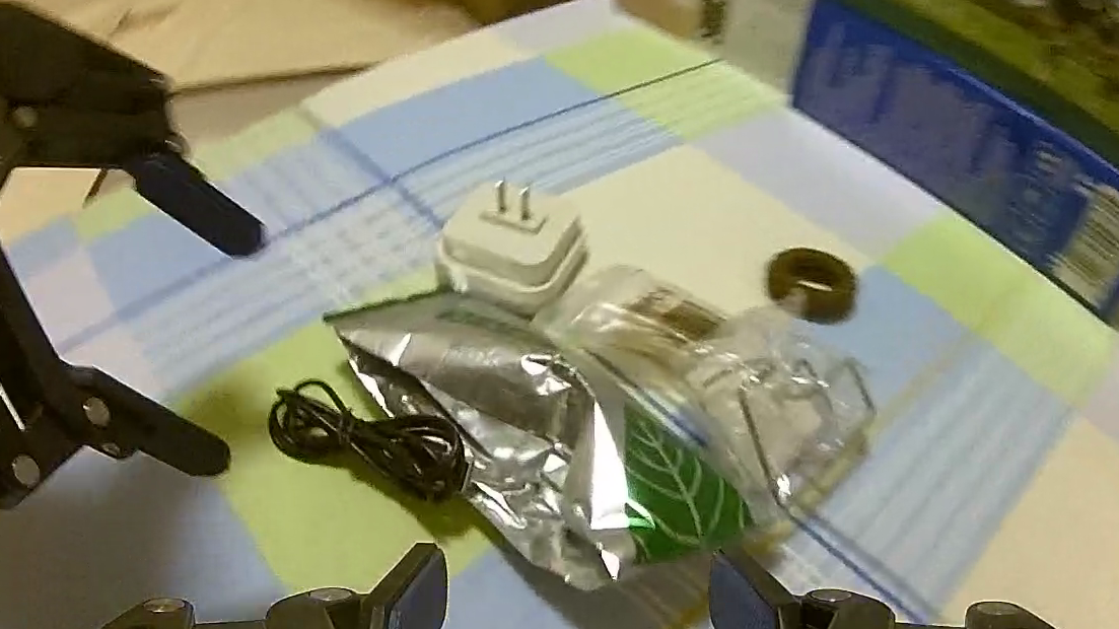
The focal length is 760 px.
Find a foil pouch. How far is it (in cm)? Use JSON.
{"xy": [581, 476], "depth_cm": 25.4}
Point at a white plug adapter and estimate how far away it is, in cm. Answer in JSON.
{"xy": [514, 247], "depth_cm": 34.9}
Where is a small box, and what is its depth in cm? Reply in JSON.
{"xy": [1022, 179], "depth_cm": 40.2}
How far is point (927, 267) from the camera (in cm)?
41.1
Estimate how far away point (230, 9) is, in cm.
120.9
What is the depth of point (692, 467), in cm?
26.3
